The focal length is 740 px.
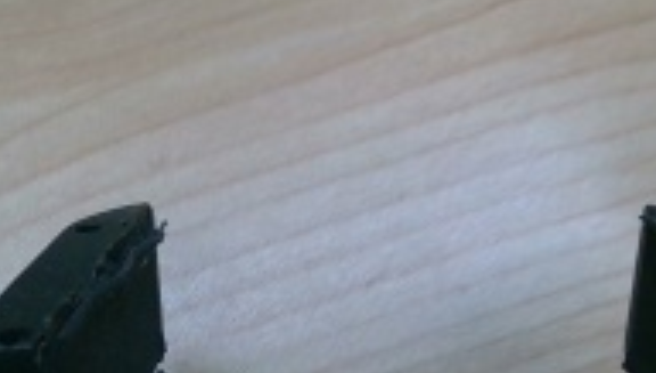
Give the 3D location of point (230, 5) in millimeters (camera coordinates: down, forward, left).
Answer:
(-37, 155, 20)

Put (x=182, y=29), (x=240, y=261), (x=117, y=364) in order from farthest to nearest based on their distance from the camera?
1. (x=182, y=29)
2. (x=240, y=261)
3. (x=117, y=364)

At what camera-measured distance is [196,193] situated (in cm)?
13.2

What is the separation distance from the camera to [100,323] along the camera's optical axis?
0.248 feet

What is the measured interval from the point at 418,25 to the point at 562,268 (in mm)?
59

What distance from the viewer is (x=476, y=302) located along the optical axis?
0.407 ft

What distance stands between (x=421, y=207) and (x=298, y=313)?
0.030 m

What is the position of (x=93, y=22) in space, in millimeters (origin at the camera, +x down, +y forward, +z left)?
(-33, 150, 47)

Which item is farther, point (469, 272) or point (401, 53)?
point (401, 53)

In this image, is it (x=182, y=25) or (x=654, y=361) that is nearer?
(x=654, y=361)

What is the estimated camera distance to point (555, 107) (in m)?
0.146

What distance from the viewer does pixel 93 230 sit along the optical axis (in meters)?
0.088

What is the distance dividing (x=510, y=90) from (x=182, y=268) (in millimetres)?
73

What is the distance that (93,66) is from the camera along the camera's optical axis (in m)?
0.145

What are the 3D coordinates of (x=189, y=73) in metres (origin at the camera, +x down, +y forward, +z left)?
(-0.022, 0.145, 0.027)

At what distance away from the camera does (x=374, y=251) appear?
12.8 cm

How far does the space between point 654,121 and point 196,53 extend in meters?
0.091

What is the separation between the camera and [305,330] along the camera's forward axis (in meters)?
0.120

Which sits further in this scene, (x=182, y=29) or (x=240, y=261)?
(x=182, y=29)

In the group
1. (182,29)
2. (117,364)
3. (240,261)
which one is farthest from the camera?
(182,29)

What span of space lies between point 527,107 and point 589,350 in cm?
4.9

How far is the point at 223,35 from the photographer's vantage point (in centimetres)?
15.0

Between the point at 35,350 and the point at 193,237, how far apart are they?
6.4 centimetres
